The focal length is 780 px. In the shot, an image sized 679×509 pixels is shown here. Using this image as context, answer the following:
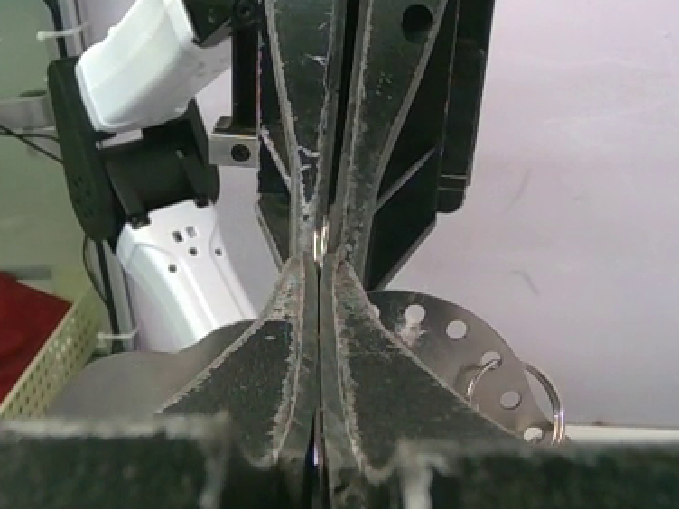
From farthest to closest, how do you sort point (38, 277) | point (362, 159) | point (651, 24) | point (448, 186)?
point (38, 277) → point (651, 24) → point (448, 186) → point (362, 159)

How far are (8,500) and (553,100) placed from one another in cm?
68.8

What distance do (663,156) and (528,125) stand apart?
0.121 metres

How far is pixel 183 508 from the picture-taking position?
1.29 inches

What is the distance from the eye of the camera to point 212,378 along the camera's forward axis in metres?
0.091

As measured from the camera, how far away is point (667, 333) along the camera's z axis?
0.759 metres

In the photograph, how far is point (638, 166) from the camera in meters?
0.690

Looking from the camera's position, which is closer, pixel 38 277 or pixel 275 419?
pixel 275 419

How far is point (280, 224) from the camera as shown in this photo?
0.215 meters

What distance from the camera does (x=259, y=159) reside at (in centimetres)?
22.2

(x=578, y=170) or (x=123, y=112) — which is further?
(x=578, y=170)

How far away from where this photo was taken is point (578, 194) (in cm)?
71.0

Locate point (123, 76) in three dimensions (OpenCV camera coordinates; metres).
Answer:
(-0.127, -0.105, 0.449)

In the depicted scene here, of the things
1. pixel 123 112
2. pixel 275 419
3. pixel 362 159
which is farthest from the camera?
pixel 123 112

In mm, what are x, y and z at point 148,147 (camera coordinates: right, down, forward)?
(-129, -73, 522)

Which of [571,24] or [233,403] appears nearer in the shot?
[233,403]

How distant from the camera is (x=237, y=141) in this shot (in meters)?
0.230

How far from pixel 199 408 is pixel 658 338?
75.6 centimetres

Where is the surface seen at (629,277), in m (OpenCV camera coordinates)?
(0.272, 0.020, 0.739)

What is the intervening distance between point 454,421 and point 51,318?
2.790ft

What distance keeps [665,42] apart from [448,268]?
280mm

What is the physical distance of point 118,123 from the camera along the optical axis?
485 mm
